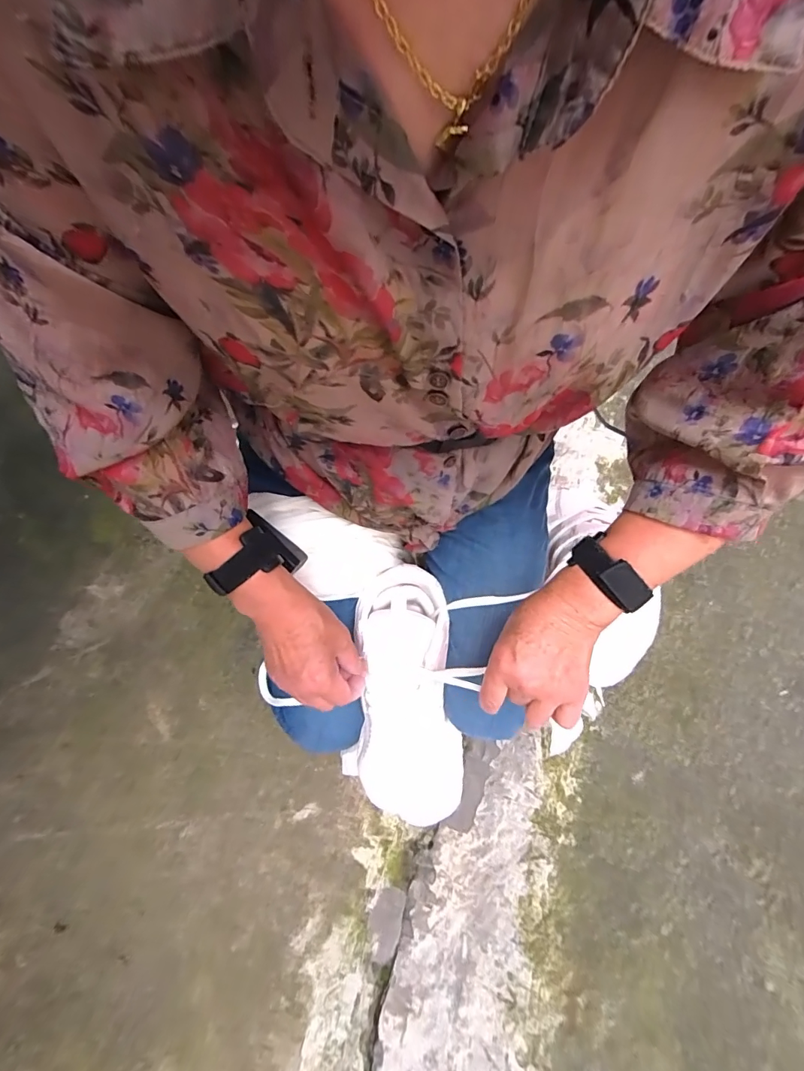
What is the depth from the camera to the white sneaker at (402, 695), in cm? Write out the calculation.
Opposite edges: (404, 564), (404, 822)
Physical size across the line of sight: about 27.8 cm
Size in pixels = 822 - 564 = 258 px
Focal length: about 430 px
Depth = focal length * physical size / size in pixels = 430 * 27.8 / 258 = 46.3 cm
